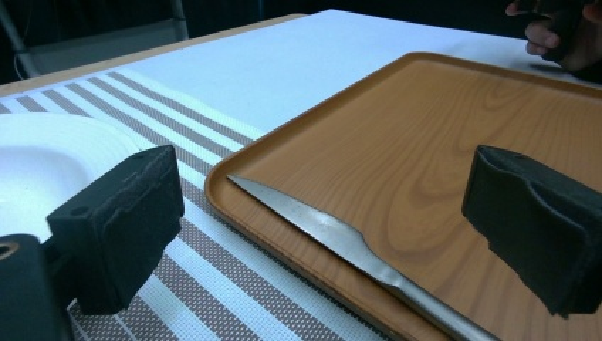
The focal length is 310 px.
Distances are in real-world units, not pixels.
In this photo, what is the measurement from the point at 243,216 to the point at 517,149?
23.5 centimetres

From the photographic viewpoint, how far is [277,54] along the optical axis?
0.446 metres

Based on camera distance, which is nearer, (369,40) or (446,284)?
(446,284)

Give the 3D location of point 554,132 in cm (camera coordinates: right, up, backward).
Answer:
(23.5, 3.5, -28.3)

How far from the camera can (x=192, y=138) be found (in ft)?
0.861

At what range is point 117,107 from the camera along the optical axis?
30.5 centimetres

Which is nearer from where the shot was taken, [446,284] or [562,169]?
[446,284]

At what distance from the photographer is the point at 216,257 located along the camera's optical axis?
0.168 metres

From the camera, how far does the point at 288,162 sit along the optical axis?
0.770ft

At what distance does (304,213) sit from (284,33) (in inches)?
17.24

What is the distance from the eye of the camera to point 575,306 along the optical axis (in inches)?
2.44

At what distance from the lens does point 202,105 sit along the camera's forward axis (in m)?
0.313

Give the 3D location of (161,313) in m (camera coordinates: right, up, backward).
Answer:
(-0.065, -0.066, -0.142)

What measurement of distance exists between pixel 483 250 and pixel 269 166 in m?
0.147

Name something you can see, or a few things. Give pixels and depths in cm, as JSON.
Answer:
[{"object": "blade", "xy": [318, 228], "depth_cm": 18.2}]

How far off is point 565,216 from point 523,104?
1.097ft

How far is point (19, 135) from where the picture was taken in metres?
0.206

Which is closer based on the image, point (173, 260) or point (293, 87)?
point (173, 260)
